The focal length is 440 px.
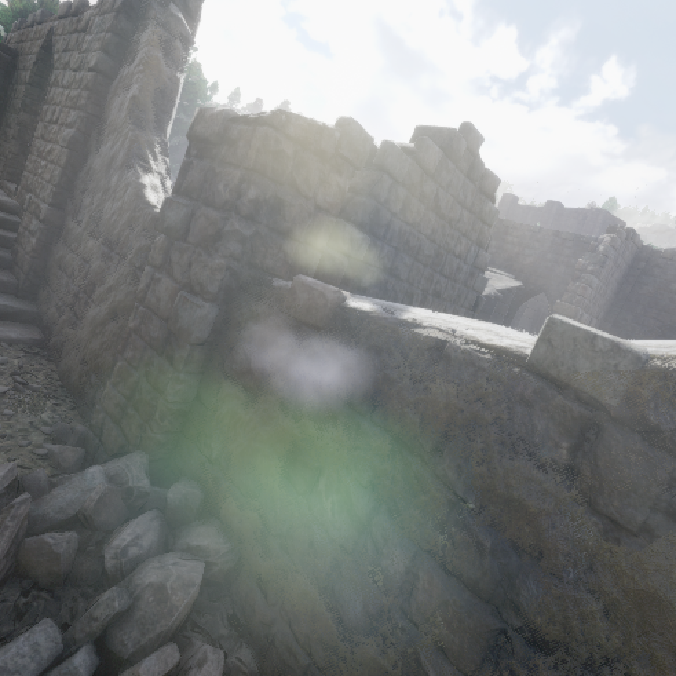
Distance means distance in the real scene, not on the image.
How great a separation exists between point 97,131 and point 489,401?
8078mm

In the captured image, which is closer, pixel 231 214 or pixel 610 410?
pixel 610 410

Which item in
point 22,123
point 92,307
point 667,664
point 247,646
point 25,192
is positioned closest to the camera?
point 667,664

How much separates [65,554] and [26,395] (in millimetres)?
3467

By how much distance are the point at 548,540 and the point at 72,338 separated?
676 centimetres

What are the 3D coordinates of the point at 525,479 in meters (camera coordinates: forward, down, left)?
(2.70, 0.82, -1.09)

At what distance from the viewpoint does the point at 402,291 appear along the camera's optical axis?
24.3 feet

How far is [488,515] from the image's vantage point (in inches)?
111

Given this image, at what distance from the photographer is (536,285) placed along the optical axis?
21.7 meters

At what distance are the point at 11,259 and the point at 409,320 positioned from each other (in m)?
8.74

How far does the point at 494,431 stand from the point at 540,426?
262mm

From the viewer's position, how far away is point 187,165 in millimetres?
4677

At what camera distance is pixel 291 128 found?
405 centimetres

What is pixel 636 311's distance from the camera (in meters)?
19.0

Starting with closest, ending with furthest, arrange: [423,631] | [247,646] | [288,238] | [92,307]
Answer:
[423,631] → [247,646] → [288,238] → [92,307]

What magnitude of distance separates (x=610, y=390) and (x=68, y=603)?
404 cm

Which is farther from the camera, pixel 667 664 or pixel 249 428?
pixel 249 428

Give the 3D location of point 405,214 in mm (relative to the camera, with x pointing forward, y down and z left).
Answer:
(6590, -1902, -1020)

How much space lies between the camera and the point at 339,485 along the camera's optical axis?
11.6 feet

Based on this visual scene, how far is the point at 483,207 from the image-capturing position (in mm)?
8182

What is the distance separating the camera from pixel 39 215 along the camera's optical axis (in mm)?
7869

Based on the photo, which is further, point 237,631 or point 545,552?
point 237,631

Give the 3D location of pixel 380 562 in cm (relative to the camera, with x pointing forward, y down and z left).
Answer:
(321, 154, -29)
